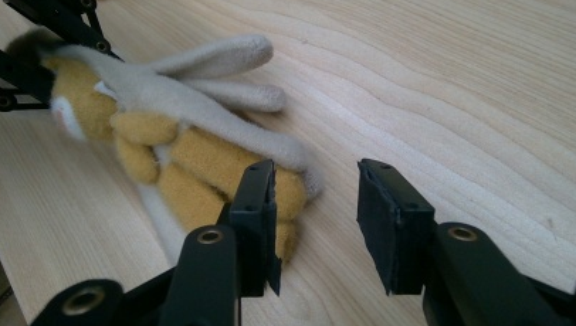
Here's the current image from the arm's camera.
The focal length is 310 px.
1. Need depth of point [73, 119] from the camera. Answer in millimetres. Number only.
145
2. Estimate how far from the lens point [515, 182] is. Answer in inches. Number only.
5.7
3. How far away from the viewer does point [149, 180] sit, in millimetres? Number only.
153
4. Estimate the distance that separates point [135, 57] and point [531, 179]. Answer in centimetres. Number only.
26.5
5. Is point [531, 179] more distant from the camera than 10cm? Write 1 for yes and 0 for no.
1
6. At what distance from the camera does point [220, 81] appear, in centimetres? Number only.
17.4
